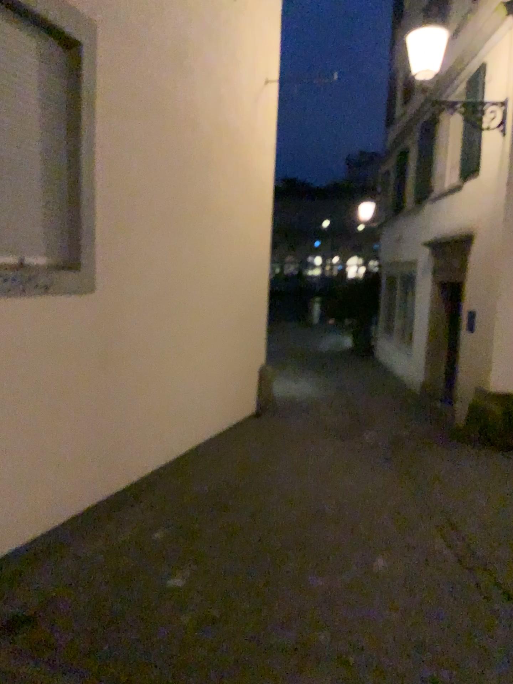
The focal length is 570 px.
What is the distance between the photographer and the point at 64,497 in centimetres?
339

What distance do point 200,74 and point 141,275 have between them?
203 cm

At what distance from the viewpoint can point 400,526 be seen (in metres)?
3.98

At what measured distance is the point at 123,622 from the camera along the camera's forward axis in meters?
2.51

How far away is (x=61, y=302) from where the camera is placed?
3.23m

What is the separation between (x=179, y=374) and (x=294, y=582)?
7.79 feet

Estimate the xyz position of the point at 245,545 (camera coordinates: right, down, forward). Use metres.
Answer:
(-0.06, 1.27, 3.46)

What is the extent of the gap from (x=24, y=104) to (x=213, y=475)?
313 cm

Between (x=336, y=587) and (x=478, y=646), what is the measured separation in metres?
0.72

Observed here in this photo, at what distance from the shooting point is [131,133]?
12.7ft

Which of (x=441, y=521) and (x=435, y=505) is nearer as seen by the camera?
(x=441, y=521)

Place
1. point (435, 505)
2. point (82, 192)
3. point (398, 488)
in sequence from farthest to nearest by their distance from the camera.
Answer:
point (398, 488) → point (435, 505) → point (82, 192)

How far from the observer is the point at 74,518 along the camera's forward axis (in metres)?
3.60

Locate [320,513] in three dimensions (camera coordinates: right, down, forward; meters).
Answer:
(0.47, 1.29, 4.14)

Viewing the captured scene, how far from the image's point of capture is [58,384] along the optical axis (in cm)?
325

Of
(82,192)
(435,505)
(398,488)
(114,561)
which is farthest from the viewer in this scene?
(398,488)

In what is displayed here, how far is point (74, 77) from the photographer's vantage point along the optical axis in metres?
3.26

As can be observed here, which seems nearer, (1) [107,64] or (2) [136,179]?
(1) [107,64]

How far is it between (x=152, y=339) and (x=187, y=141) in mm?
1720

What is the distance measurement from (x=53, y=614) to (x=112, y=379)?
162 centimetres

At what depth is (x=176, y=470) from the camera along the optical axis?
4.83 m

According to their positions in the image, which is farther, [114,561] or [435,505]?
[435,505]

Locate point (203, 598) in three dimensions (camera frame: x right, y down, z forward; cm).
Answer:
(-25, 127, 276)
